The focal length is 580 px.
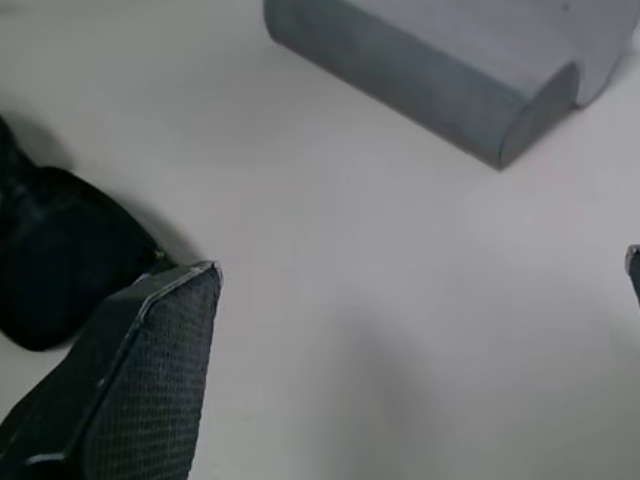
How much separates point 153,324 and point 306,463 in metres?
0.095

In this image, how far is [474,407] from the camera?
159 millimetres

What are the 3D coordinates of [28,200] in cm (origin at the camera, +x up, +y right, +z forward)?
(1.4, -10.0, 21.0)

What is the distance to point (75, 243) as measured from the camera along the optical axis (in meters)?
0.199

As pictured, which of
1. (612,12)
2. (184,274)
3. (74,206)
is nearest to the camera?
(184,274)

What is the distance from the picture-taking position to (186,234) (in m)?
0.217

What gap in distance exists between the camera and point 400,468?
0.152 meters

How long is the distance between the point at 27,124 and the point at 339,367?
0.184m

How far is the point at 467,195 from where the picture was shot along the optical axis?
0.735 feet

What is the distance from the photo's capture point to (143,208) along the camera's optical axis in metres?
0.227

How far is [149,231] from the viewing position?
0.219 meters

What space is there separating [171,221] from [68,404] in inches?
6.48

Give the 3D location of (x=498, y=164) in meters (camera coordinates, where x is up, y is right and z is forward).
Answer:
(0.031, 0.074, 0.235)

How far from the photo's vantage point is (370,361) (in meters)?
0.175

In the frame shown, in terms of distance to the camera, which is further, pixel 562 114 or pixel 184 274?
pixel 562 114

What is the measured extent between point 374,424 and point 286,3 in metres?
0.217

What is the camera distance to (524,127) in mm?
232

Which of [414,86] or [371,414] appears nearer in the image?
[371,414]

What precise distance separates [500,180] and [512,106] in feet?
0.096

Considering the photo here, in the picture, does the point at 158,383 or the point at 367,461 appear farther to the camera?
the point at 367,461

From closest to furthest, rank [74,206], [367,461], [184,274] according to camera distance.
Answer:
1. [184,274]
2. [367,461]
3. [74,206]

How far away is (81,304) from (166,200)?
0.179ft

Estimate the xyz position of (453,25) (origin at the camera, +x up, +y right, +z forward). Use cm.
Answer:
(11.7, 7.4, 31.3)
